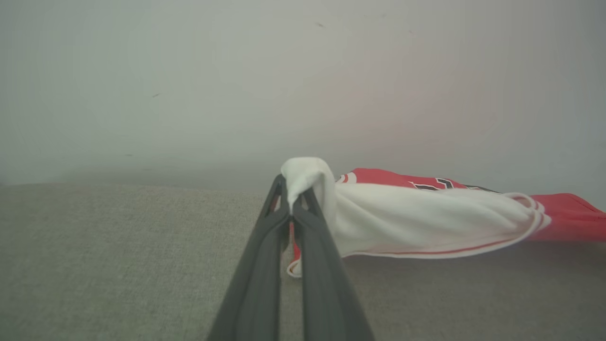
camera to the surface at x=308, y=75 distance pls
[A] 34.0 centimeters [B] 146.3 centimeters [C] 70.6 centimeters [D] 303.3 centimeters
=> A
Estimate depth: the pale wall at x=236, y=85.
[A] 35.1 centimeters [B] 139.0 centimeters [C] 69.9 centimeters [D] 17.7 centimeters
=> A
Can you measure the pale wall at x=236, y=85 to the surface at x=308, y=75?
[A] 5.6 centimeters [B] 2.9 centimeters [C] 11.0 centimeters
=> C
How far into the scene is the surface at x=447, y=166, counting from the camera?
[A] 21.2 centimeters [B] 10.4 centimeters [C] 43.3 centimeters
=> C
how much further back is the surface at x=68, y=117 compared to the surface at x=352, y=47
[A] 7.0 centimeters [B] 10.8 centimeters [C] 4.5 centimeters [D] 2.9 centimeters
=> A
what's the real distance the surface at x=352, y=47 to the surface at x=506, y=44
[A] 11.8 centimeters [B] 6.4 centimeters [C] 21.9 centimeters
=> C
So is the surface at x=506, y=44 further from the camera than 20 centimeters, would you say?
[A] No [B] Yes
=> B
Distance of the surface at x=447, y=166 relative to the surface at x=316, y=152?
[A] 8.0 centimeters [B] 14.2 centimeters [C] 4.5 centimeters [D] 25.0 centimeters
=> D
